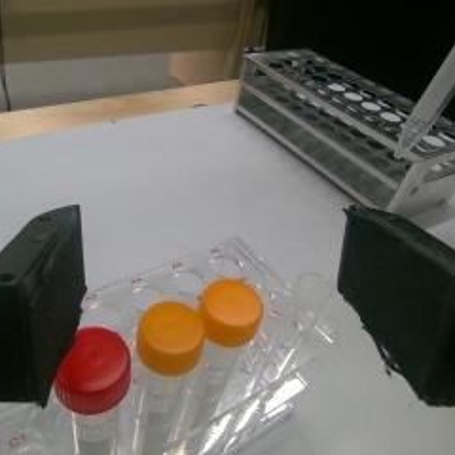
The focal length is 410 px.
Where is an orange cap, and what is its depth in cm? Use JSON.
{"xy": [169, 327], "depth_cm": 12.5}
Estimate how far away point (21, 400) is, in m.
0.073
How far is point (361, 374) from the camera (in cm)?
25.7
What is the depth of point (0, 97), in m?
1.544
